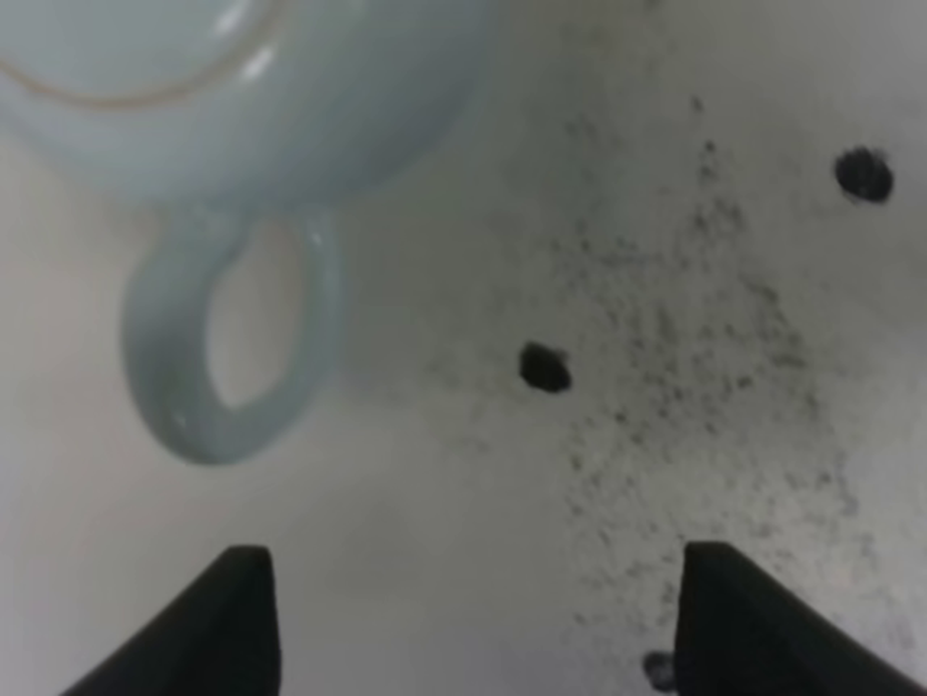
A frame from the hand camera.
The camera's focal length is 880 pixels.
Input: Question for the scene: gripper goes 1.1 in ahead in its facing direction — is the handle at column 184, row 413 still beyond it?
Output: yes
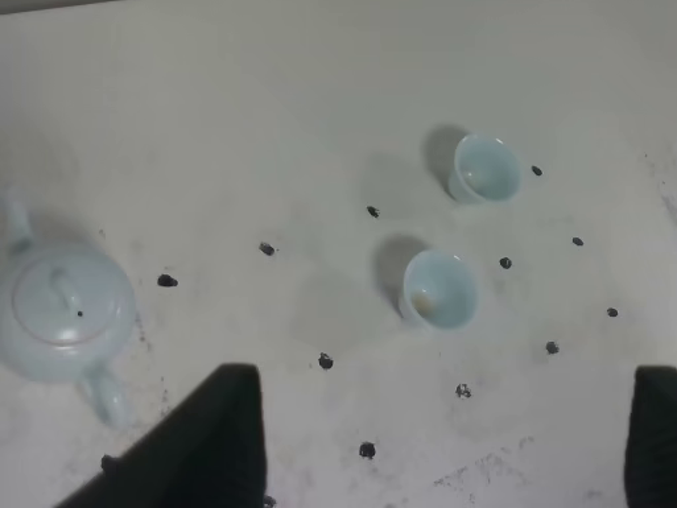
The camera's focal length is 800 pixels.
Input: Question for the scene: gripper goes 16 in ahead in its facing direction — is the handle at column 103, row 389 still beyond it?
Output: no
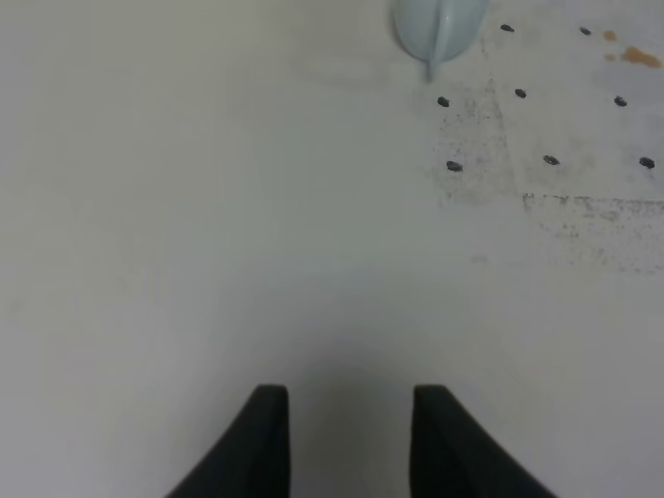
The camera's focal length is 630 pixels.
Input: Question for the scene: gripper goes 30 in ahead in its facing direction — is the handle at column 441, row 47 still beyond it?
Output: no
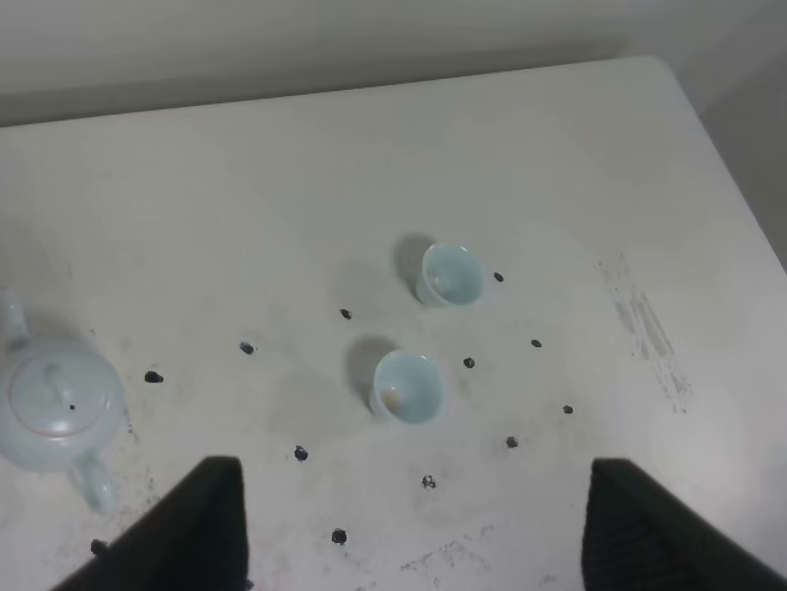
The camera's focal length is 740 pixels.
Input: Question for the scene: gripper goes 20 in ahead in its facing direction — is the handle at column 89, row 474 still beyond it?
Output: no
